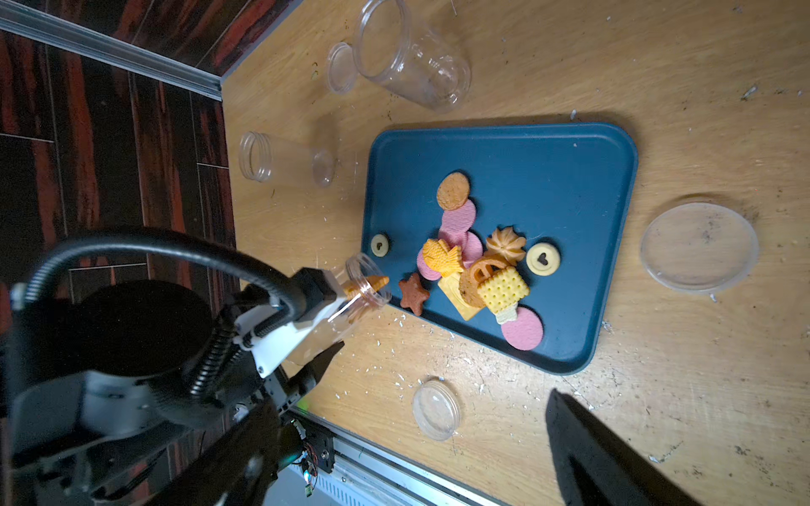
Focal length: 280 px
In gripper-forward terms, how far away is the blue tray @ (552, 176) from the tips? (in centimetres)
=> 21.2 cm
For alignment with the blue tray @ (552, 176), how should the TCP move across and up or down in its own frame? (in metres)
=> Right by 0.135 m, then up by 0.026 m
